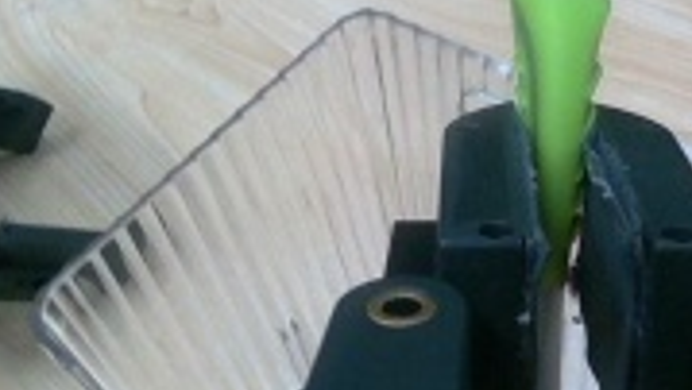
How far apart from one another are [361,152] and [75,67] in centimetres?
23.3

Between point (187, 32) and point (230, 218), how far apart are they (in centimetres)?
23.5

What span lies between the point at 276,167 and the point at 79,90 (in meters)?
0.224

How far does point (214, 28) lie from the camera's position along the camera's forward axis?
15.49 inches

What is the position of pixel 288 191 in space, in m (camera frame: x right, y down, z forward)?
(-0.012, -0.001, 0.188)

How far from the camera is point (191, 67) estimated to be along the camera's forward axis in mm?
377

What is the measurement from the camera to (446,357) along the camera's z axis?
0.066 meters

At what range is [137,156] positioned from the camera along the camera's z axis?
343mm

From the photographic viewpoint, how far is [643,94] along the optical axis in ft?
1.035

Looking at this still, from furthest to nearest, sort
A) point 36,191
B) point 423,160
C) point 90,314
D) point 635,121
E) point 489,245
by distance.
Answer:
1. point 36,191
2. point 423,160
3. point 90,314
4. point 635,121
5. point 489,245

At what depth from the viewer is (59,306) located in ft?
0.501

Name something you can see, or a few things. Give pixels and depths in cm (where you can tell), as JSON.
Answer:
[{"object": "handle", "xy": [547, 48], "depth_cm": 9.0}, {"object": "clear ribbed container", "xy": [288, 202]}]

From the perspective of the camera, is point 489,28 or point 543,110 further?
point 489,28

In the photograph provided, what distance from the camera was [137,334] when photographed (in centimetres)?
16.9

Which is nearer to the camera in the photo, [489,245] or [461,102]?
[489,245]

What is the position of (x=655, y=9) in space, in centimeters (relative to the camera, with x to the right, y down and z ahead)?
(13.5, -8.1, 34.9)

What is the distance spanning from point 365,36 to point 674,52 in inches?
7.91

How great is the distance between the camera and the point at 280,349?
0.210 metres
